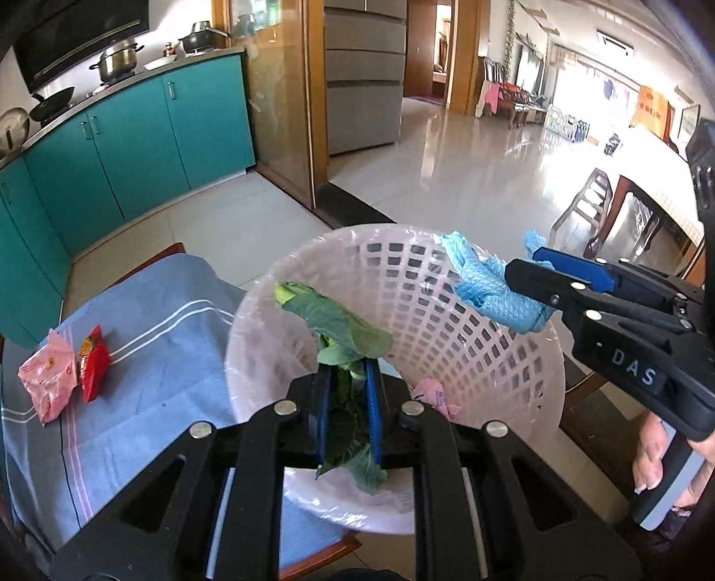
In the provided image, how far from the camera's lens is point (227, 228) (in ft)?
3.694

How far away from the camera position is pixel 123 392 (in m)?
0.197

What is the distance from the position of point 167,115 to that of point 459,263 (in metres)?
1.506

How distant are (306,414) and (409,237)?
0.820 feet

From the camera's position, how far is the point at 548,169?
1.938 metres

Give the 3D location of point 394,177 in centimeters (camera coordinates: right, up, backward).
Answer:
(27.6, 63.3, -146.8)

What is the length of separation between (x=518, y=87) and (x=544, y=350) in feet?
16.103

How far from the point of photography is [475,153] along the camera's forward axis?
1.901 m

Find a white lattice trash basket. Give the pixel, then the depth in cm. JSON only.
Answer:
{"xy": [505, 357], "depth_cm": 25.1}

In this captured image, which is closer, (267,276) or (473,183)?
(267,276)

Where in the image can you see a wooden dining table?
[657, 187]

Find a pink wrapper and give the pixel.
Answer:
[46,376]

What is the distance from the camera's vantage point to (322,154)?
4.073 feet

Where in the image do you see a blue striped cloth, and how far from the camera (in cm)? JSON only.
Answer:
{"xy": [166, 339], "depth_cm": 24.0}

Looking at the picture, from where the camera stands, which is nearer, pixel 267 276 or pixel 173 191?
pixel 267 276

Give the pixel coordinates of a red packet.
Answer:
[93, 362]

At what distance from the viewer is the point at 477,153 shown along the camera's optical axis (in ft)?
6.286

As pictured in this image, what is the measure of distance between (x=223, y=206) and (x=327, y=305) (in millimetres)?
1364

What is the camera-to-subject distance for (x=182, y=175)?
4.005ft

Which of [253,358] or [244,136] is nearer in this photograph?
[253,358]

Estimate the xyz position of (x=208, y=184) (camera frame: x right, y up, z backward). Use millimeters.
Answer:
(-803, 596, -1366)

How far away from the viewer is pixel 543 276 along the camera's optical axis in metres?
0.109

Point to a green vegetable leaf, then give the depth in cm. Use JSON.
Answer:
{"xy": [339, 322], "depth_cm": 10.6}
